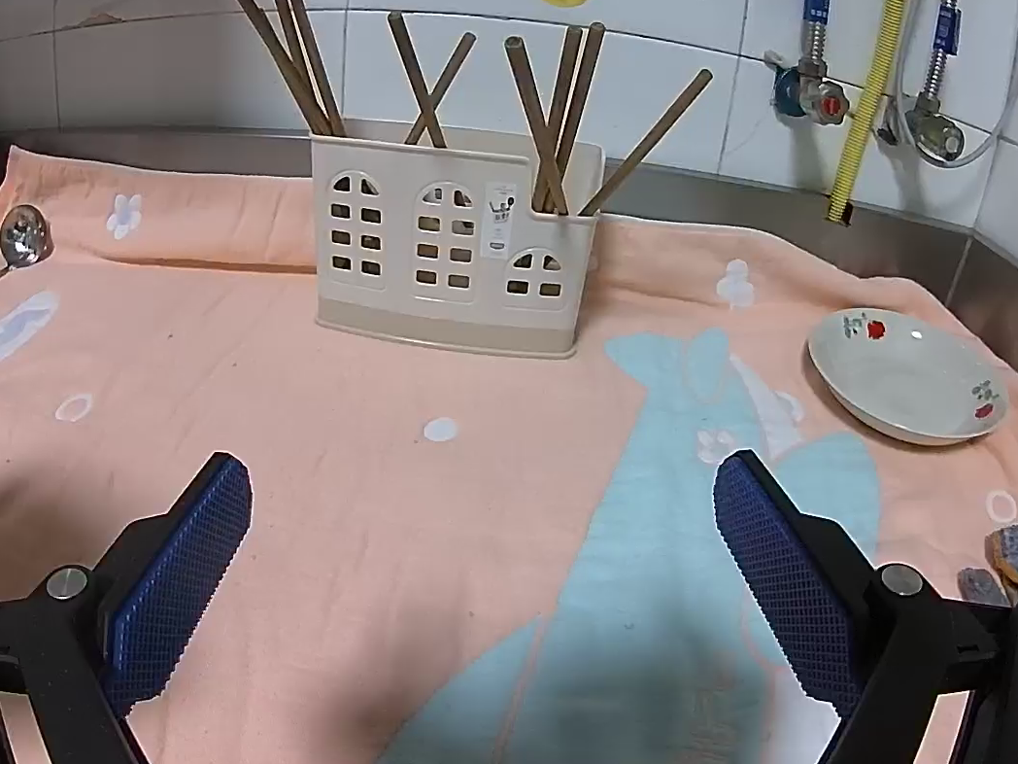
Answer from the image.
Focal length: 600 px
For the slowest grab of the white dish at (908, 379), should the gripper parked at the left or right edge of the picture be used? Left
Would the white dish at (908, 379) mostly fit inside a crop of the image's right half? Yes
